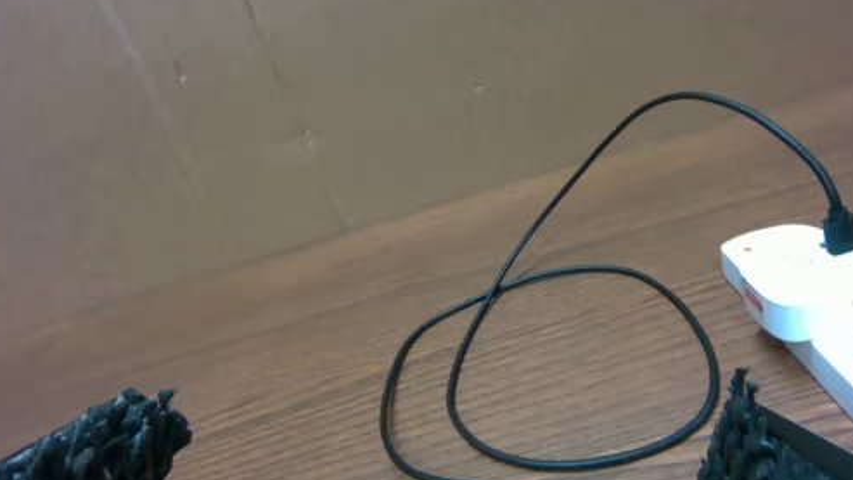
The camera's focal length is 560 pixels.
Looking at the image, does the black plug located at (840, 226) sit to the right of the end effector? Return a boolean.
true
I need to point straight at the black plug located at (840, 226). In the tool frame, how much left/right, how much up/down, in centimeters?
18.8 cm right; 4.3 cm down
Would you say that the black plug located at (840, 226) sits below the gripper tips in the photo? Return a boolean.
false
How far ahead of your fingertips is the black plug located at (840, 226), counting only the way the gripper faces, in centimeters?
approximately 17.1 cm
